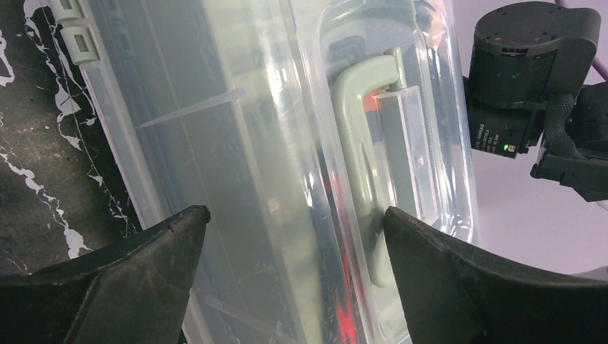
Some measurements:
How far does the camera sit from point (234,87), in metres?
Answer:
0.117 metres
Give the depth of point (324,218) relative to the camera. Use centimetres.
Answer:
13.5 centimetres
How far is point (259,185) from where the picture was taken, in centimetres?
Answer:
12.6 centimetres
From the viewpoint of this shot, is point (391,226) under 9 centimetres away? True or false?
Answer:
false
